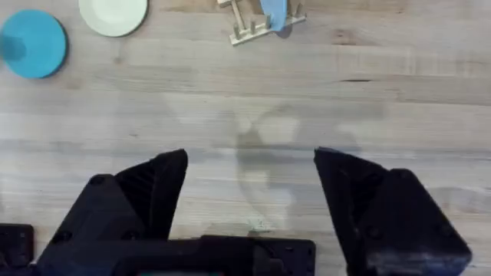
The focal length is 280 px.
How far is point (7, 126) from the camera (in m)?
0.489
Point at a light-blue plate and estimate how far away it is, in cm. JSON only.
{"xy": [33, 37], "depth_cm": 47.6}
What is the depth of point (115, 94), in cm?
48.2
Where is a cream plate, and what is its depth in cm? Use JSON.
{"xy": [113, 16], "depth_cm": 47.0}
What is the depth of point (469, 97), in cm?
46.8
